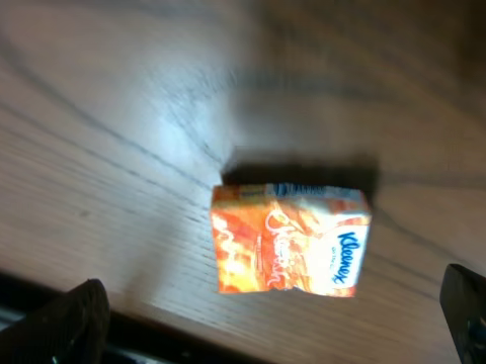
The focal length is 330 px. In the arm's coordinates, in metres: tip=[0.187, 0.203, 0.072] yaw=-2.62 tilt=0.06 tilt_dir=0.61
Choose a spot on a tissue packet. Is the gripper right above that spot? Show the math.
Tissue packet: at (291, 228)
Where the gripper would land: (275, 198)
Gap right in the picture: about 0.007 m
Gap up in the picture: about -0.013 m
Picture right, in the arm's axes = (cos(yaw), sin(yaw)) = (cos(-2.62), sin(-2.62)) = (-0.867, -0.498)
Picture up, in the arm's axes = (-sin(yaw), cos(yaw)) = (0.498, -0.867)
Move = gap right * picture right + gap up * picture up = 0.007 * (-0.867, -0.498) + (-0.013) * (0.498, -0.867) = (-0.013, 0.008) m
Goal = tip + move = (0.187, 0.203) + (-0.013, 0.008) = (0.174, 0.211) m
Distance to move = sqrt((-0.013)^2 + 0.008^2) = 0.015 m
Lined up (within 0.02 m)? 0.015 < 0.02, so yes
